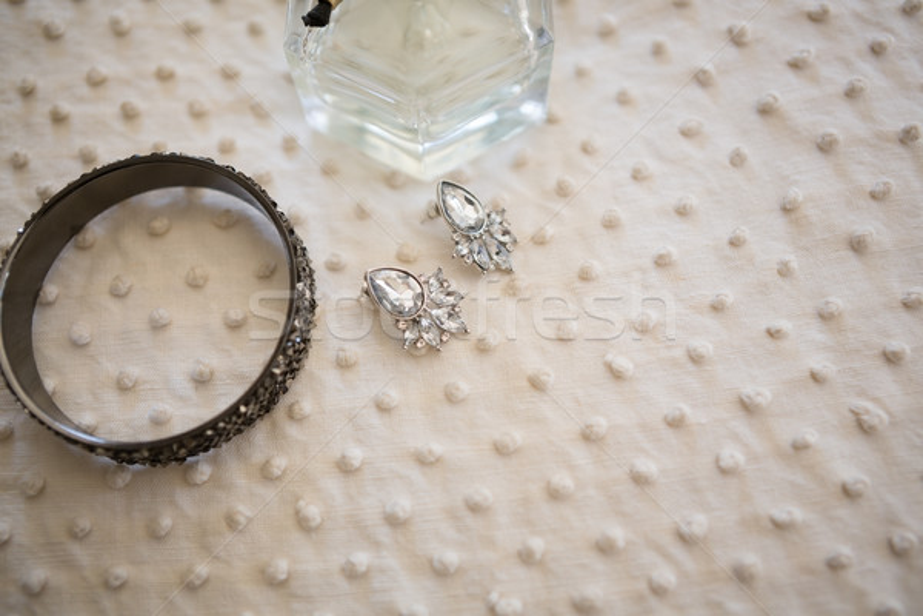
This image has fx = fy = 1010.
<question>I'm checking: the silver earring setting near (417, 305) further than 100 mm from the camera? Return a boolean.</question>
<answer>true</answer>
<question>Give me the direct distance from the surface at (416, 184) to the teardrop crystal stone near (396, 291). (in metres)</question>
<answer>around 0.033 m</answer>
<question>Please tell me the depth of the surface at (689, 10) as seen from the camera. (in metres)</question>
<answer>around 0.262 m</answer>
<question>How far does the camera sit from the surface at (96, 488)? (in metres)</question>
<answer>around 0.230 m</answer>
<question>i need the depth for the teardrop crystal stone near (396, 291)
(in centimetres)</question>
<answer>around 23.5 cm</answer>
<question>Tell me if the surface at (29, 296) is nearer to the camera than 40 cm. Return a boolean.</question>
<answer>true</answer>
